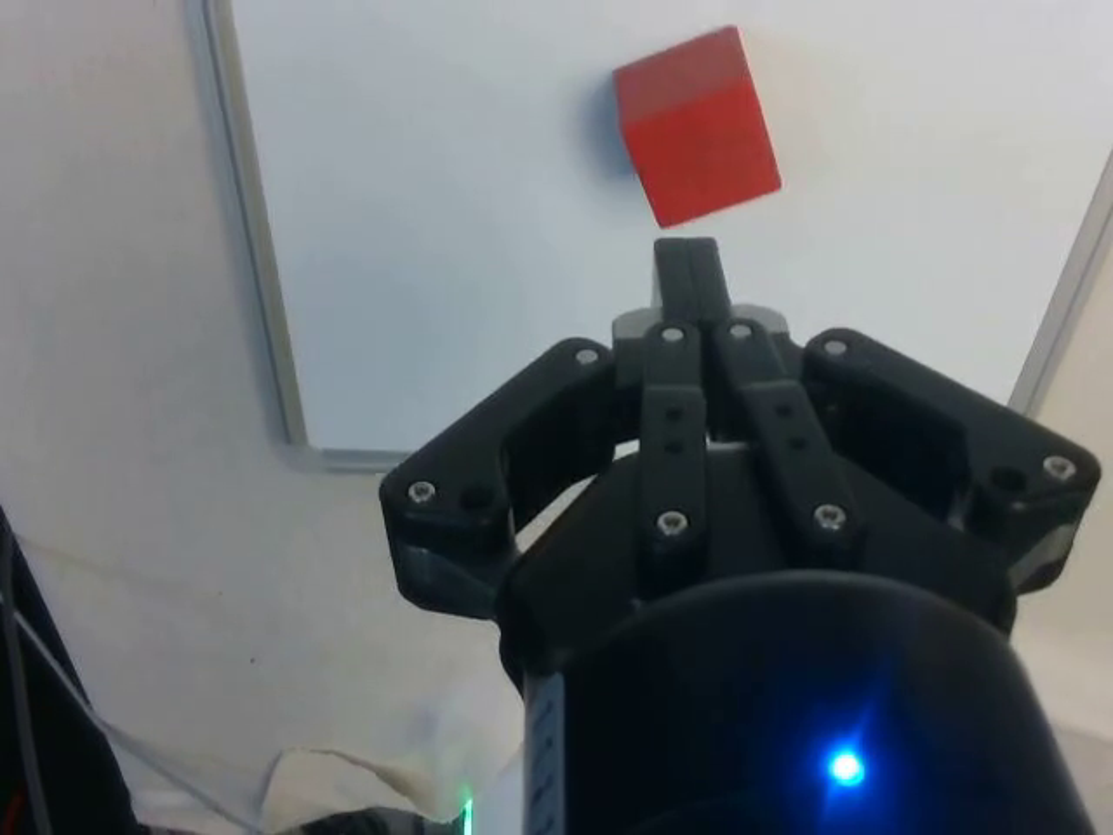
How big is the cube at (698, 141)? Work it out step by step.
True size: about 6.6 cm
Opposite edges: (668, 49), (721, 209)
Size in the image = sqrt((721 - 668)^2 + (209 - 49)^2) = 169 px
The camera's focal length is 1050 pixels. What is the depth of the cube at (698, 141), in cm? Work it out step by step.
Depth = focal length * true size / size in the image = 1050 * 6.6 / 169 = 41.0 cm
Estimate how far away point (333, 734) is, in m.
0.772
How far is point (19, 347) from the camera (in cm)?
53.0
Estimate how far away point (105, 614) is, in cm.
67.8
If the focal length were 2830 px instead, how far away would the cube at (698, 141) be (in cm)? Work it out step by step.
Depth = focal length * true size / size in the image = 2830 * 6.6 / 169 = 110.5 cm
